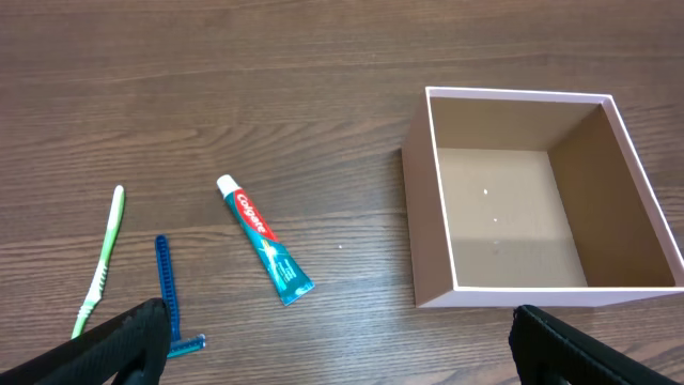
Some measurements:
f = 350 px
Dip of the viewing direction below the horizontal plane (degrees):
64
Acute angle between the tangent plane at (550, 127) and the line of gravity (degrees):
2
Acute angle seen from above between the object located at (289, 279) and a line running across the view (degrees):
55
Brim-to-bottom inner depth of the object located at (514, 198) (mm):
99
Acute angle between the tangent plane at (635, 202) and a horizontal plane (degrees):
90
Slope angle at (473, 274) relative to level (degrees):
1
